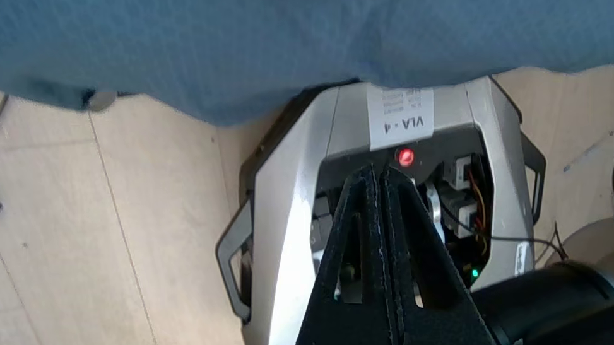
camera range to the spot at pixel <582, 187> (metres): 1.072
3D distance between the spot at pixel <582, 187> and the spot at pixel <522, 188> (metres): 0.548
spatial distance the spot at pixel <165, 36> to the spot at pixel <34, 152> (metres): 0.645
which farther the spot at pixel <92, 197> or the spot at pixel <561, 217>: spot at pixel <561, 217>
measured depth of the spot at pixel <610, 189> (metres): 1.101
